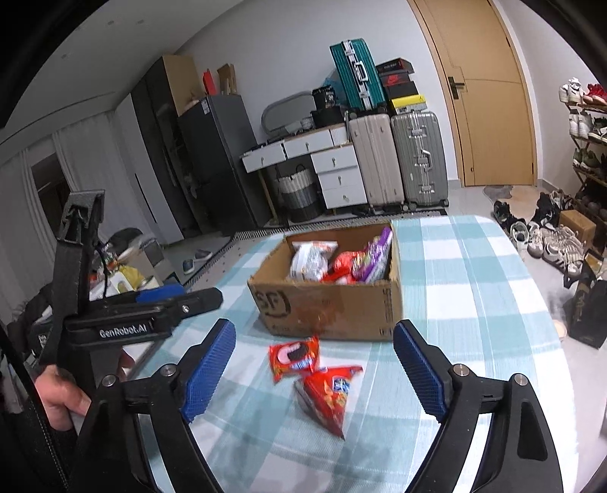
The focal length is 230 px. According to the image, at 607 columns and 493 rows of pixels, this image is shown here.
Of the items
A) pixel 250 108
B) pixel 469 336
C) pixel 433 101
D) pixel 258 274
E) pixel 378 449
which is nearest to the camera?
pixel 378 449

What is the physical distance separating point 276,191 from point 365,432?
2447 millimetres

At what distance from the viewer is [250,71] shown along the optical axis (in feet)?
6.111

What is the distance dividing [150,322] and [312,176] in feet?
7.513

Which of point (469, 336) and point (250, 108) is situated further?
point (250, 108)

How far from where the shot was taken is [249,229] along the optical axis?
249.4 centimetres

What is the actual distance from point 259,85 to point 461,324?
9.005ft

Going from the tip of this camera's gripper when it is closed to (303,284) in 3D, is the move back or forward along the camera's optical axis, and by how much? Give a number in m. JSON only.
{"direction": "forward", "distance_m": 0.177}

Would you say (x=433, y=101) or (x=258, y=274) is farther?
(x=433, y=101)

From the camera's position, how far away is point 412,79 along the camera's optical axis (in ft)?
5.242

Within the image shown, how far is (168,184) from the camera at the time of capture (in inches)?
101.54

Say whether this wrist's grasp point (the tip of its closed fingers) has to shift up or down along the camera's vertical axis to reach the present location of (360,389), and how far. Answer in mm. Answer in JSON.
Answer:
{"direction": "down", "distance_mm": 131}

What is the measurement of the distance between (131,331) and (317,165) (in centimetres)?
211.1

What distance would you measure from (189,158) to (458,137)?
2.914 meters

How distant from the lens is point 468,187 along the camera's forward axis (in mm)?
1979

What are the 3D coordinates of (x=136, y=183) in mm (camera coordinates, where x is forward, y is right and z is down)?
(2704, -2794, -1241)

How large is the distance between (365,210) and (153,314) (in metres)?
2.143

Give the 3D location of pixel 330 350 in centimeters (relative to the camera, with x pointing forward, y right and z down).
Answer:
(34.1, 2.4, 13.7)

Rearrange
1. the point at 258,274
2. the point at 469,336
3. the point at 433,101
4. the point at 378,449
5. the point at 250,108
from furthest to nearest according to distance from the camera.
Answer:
1. the point at 250,108
2. the point at 433,101
3. the point at 258,274
4. the point at 469,336
5. the point at 378,449

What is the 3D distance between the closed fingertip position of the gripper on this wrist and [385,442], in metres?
0.197

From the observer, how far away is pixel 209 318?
0.490 metres

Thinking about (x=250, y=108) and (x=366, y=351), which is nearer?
(x=366, y=351)

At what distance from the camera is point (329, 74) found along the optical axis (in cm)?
172.3

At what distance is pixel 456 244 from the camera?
0.466m

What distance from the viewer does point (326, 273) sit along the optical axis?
42.0cm

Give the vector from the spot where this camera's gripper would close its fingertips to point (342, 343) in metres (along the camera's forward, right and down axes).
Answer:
(0.218, 0.043, 0.089)

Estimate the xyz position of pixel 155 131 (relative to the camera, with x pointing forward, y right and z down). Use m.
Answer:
(2.143, -2.068, -1.712)
